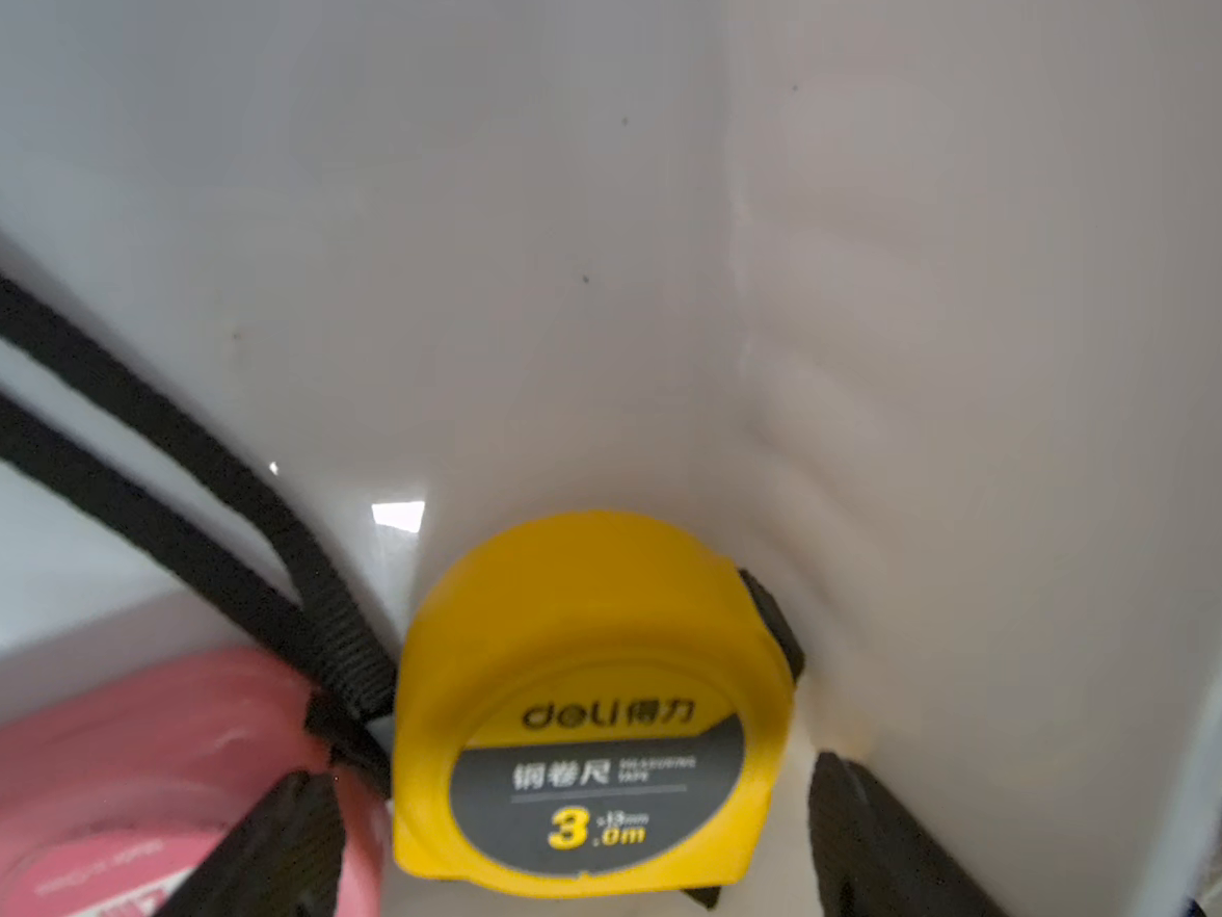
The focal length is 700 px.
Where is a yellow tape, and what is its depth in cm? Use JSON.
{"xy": [584, 717], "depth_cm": 8.3}
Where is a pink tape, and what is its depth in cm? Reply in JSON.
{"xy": [107, 813], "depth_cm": 9.0}
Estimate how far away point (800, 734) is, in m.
0.10
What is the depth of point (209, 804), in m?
0.09
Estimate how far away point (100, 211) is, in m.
0.08
